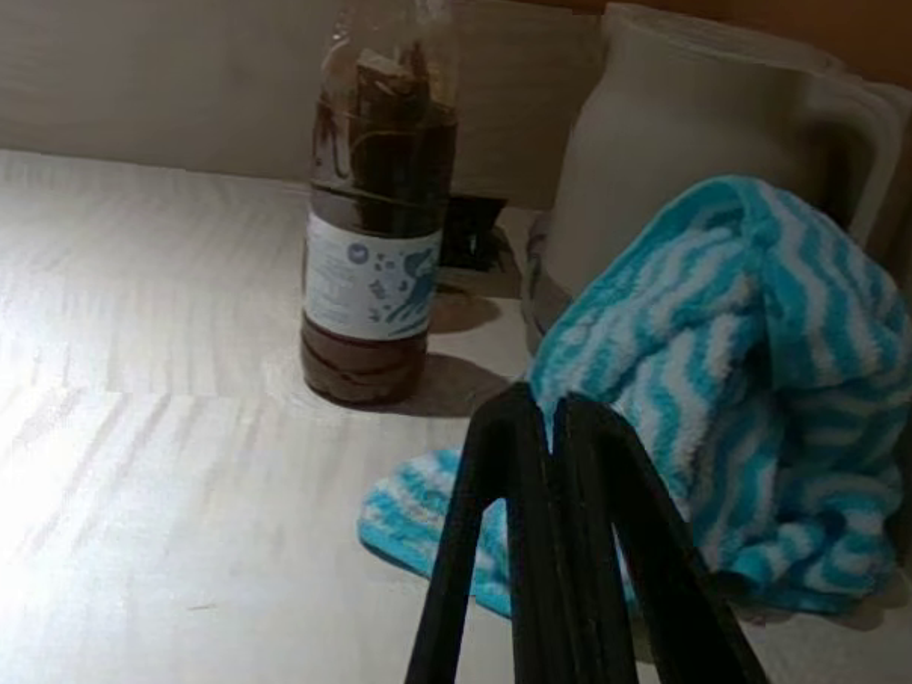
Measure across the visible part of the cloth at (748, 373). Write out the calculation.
Actual span ≈ 16.1 cm
Opposite edges: (621, 256), (894, 509)
Apparent span = sqrt((894 - 621)^2 + (509 - 256)^2) = 372 px
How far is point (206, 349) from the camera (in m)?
0.524
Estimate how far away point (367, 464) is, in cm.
45.8
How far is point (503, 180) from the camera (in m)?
0.771
